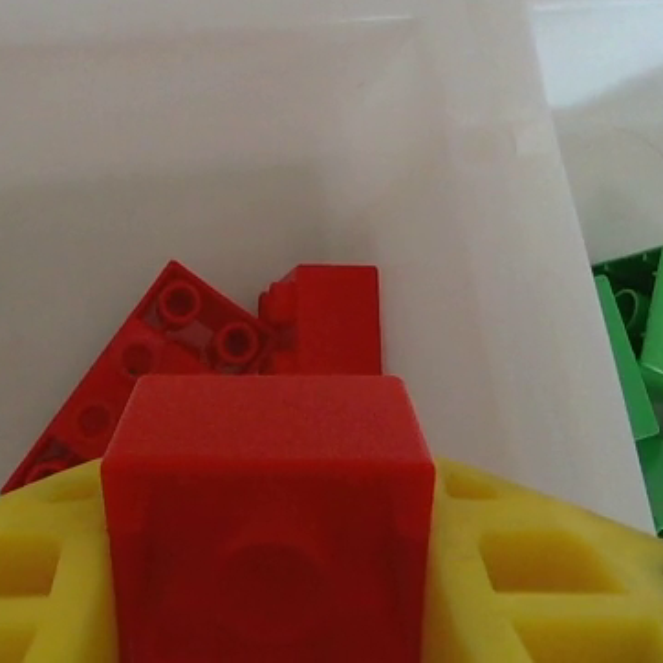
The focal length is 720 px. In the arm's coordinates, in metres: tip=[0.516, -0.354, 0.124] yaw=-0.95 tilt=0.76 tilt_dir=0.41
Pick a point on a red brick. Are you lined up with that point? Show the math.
Red brick: pixel (268, 489)
Going straight down, the gripper lands at: (268, 498)
Error right in the image ≈ -0.003 m
Error up in the image ≈ 0.002 m
Image right, in the arm's axes = (cos(yaw), sin(yaw)) = (cos(-0.95), sin(-0.95)) = (0.582, -0.813)
Image up, in the arm's axes = (-sin(yaw), cos(yaw)) = (0.813, 0.582)
Move = error right × image right + error up × image up = -0.003 × (0.582, -0.813) + 0.002 × (0.813, 0.582) = (0.000, 0.004) m
Goal = tip + move = (0.516, -0.354) + (0.000, 0.004) = (0.516, -0.350) m
Distance to move = √(0.000² + 0.004²) = 0.004 m
Lined up (within 0.02 m)? 0.004 < 0.02, so yes
